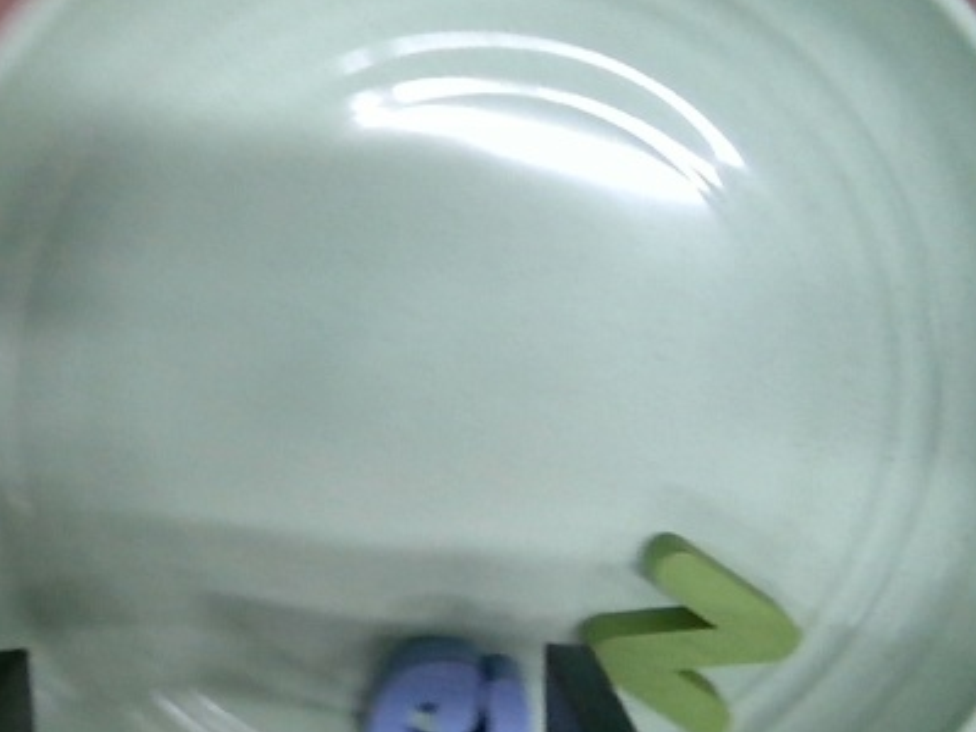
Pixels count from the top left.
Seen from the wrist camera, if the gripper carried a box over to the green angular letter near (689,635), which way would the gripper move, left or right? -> right
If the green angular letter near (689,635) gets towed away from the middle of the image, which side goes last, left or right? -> left
